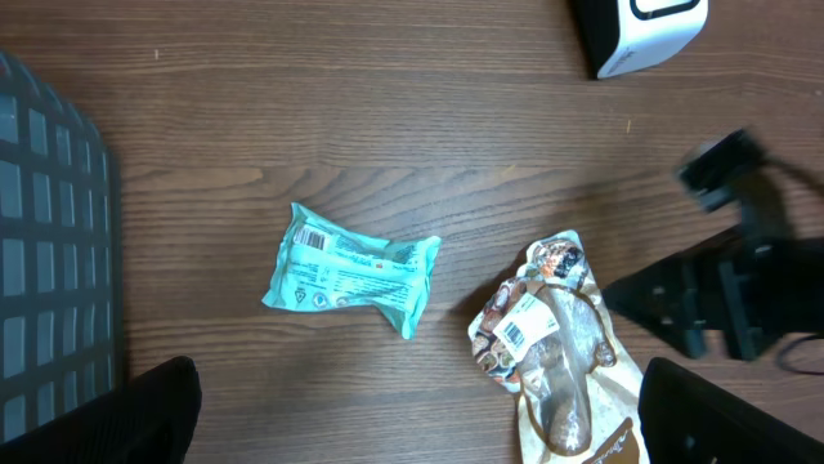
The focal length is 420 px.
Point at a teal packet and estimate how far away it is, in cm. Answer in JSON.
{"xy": [341, 270], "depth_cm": 32.1}
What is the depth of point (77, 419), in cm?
6.5
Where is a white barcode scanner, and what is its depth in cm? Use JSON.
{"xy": [636, 31], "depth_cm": 34.7}
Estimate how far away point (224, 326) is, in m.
0.336
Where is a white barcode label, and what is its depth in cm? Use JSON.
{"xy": [528, 324], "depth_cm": 35.0}
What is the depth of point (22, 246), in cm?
20.0
